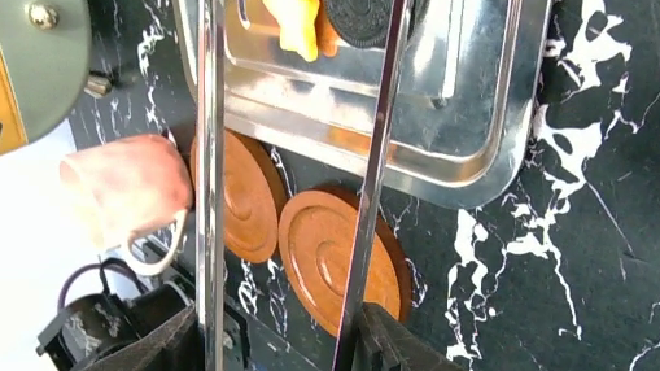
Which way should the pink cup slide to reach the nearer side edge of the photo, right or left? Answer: Left.
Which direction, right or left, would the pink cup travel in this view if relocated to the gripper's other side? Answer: Right.
